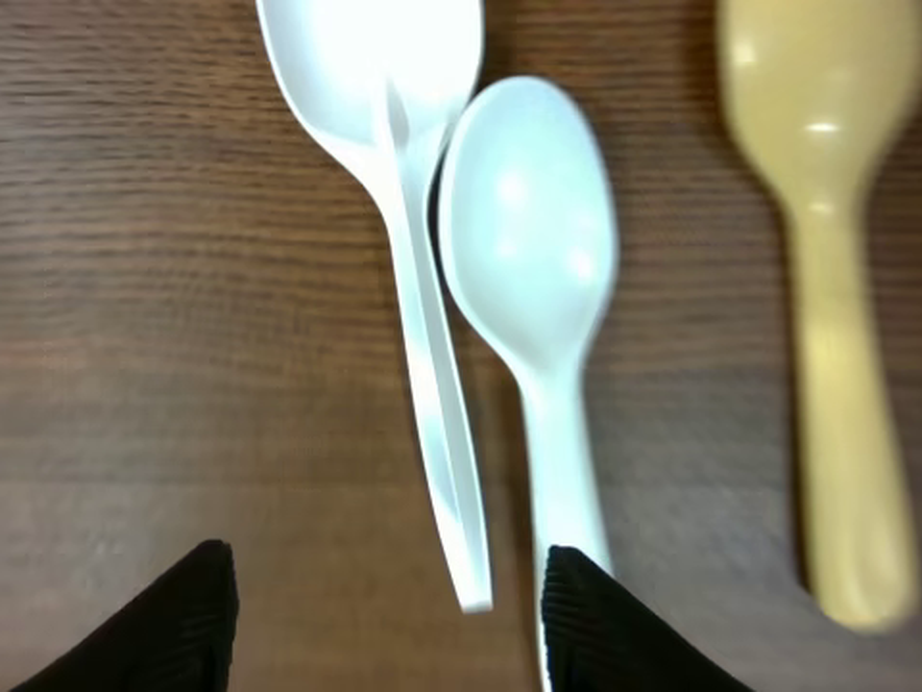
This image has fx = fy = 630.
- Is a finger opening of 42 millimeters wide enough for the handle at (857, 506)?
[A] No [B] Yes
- B
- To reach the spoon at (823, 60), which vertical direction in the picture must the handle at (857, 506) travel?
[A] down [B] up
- B
